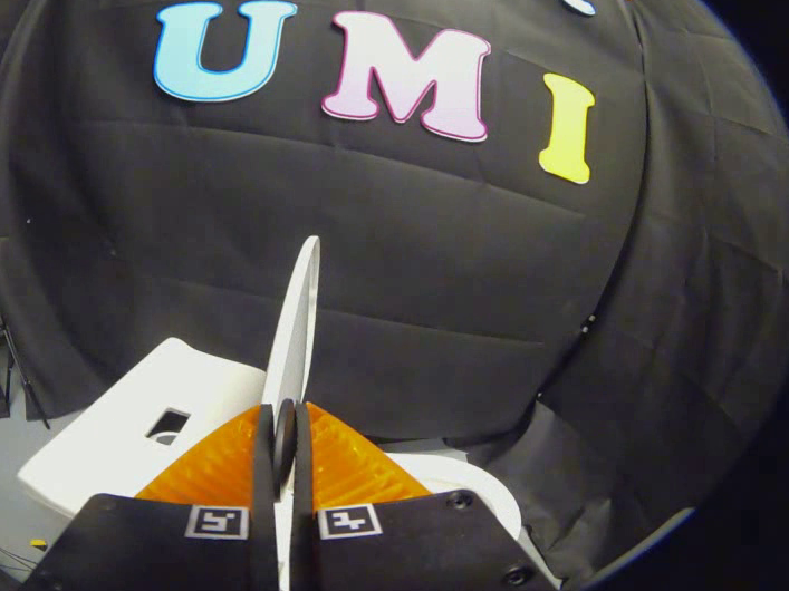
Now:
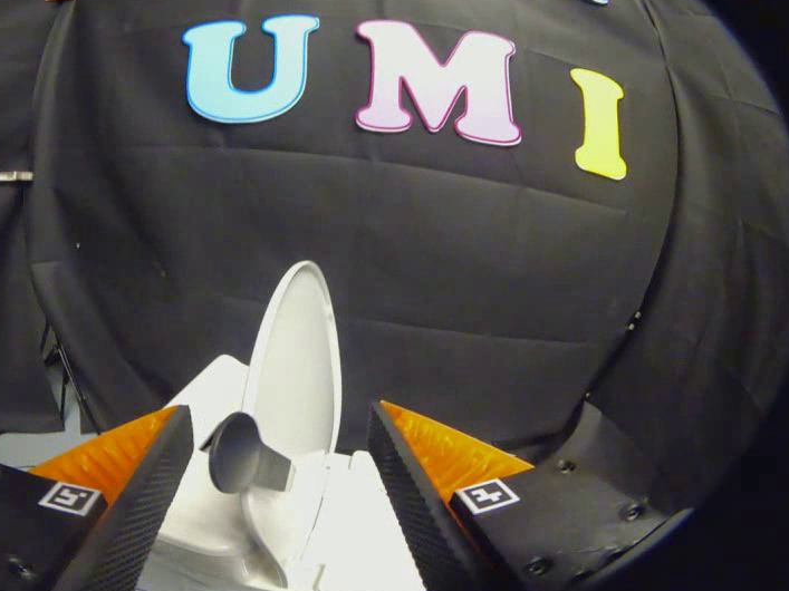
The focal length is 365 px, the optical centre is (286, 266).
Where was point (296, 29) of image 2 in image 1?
[272, 14]
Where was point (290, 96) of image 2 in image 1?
[258, 78]
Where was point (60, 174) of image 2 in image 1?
[17, 146]
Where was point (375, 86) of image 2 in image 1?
[345, 74]
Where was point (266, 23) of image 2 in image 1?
[243, 7]
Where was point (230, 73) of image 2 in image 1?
[200, 52]
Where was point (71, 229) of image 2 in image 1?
[23, 204]
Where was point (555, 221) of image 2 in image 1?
[514, 219]
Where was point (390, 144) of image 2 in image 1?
[354, 132]
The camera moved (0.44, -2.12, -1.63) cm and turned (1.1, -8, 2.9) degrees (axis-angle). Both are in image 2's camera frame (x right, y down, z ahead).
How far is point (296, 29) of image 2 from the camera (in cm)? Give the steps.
Same point in image 1: (272, 14)
Lens distortion: too large to triangulate
Depth by eye ≈ 64.7 cm
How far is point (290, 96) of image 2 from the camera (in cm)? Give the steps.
Same point in image 1: (258, 78)
Lens distortion: too large to triangulate
Depth by eye ≈ 68.8 cm
